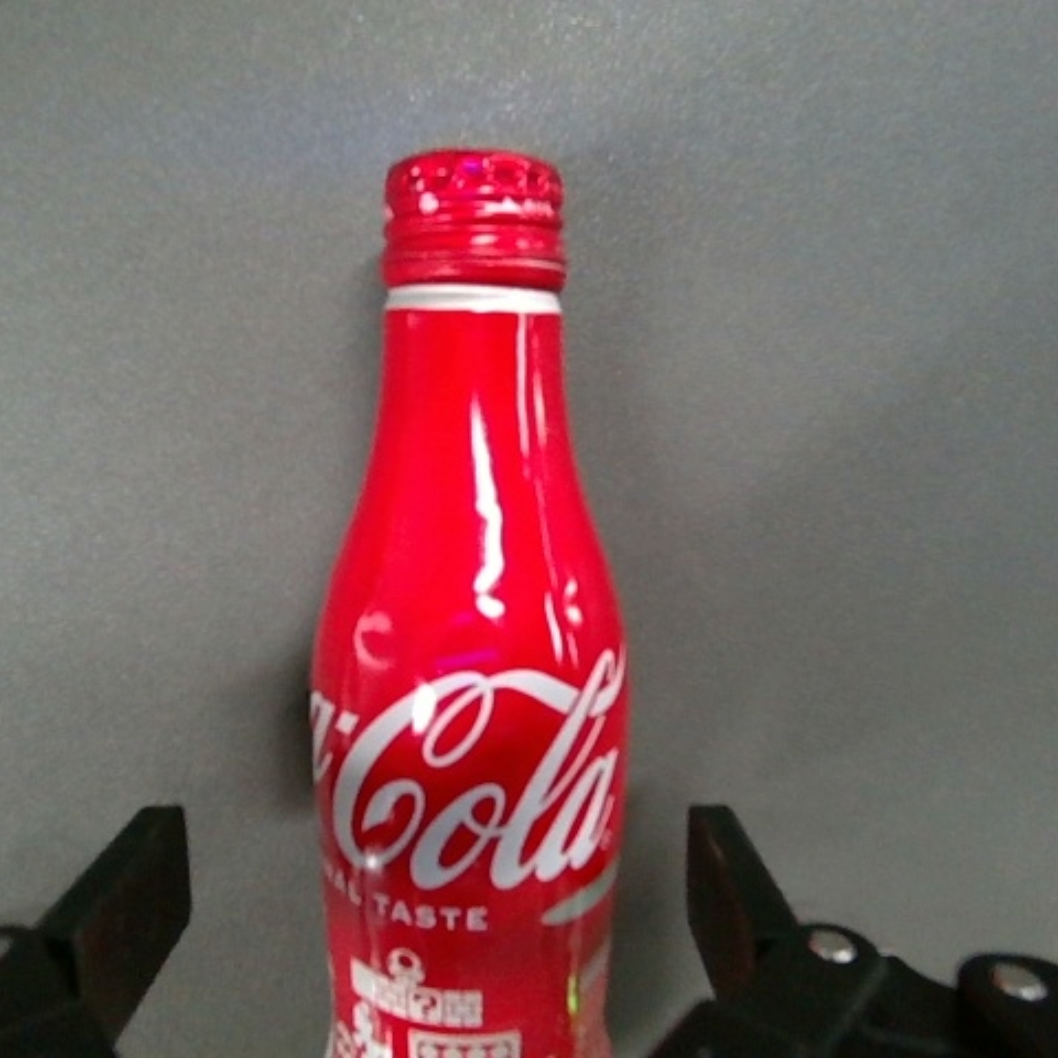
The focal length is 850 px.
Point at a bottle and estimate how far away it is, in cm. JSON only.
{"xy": [477, 638], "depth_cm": 11.6}
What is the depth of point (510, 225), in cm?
11.7
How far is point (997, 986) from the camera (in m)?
0.09
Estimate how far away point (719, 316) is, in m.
0.16
